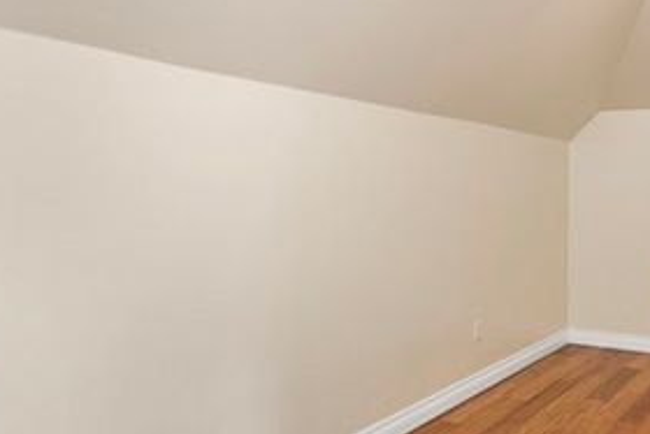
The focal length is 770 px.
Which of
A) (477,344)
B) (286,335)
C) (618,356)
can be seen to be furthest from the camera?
(618,356)

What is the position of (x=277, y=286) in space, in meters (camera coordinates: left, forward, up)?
(0.19, 3.18, -0.28)

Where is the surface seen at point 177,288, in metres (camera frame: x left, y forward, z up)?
(0.52, 2.72, -0.25)

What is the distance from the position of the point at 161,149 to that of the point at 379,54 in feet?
4.04

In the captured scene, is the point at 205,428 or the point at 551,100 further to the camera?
the point at 551,100

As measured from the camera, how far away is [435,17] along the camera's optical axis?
11.4ft

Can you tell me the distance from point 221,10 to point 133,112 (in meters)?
0.45

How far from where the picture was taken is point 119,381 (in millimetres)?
2532

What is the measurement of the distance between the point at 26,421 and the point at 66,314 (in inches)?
12.6

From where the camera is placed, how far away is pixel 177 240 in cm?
270

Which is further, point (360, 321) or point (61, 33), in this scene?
point (360, 321)

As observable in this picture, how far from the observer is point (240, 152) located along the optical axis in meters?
2.96

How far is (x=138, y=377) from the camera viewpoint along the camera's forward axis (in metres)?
2.59

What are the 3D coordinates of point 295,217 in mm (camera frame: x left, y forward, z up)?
(122, 3263, 3)

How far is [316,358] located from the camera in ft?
11.2

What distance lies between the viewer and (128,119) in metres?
2.49

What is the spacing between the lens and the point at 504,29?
4043 mm

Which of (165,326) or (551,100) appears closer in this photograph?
(165,326)

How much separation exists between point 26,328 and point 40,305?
0.25 ft

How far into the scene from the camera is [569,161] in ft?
21.0

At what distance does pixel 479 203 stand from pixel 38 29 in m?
3.30

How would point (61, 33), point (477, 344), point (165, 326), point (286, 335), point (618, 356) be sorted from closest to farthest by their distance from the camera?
point (61, 33)
point (165, 326)
point (286, 335)
point (477, 344)
point (618, 356)

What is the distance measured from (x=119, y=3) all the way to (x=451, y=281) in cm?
286
